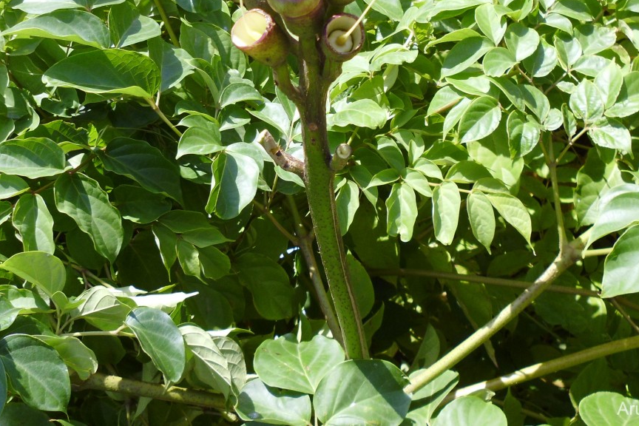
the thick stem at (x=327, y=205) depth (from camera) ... 70.1cm.
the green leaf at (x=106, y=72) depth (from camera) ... 81.7cm.
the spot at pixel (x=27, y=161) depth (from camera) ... 79.9cm.
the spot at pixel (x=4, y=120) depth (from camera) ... 85.5cm.
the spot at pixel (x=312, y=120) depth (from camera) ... 66.6cm.
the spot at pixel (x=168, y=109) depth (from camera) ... 94.4cm.
